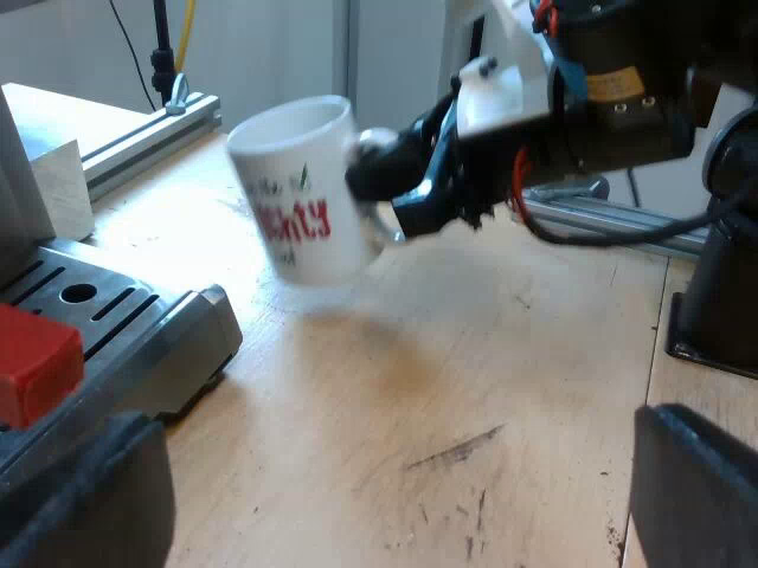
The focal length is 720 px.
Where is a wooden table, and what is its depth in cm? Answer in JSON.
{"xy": [474, 391], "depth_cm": 44.4}
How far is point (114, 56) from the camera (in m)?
1.423
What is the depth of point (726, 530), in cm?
8.9
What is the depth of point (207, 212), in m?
0.606
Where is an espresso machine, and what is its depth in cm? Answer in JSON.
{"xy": [119, 314], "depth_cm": 39.0}
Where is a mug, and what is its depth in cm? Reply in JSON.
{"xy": [302, 195], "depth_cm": 42.2}
